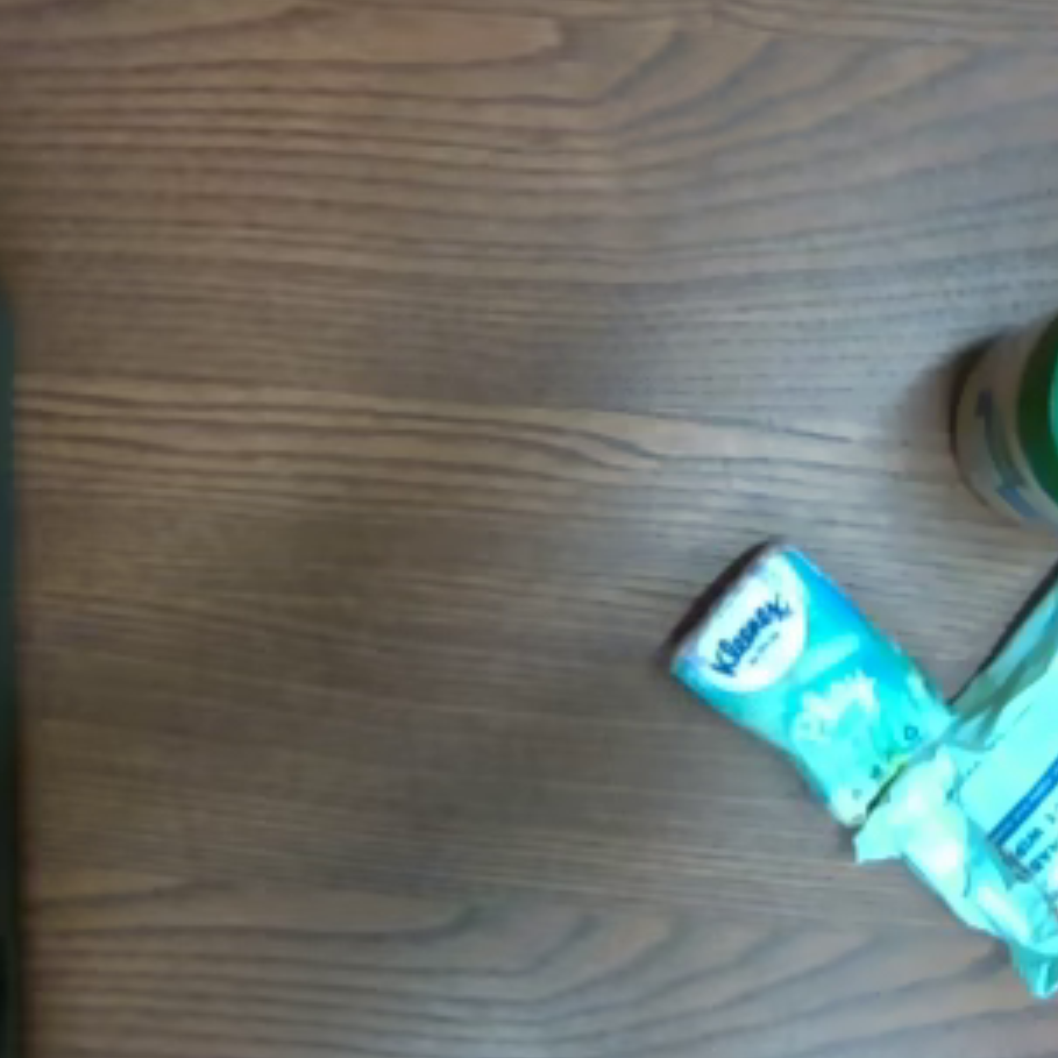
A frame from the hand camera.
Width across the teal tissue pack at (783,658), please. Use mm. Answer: 46 millimeters.
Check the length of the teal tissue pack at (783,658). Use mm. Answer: 73 millimeters.
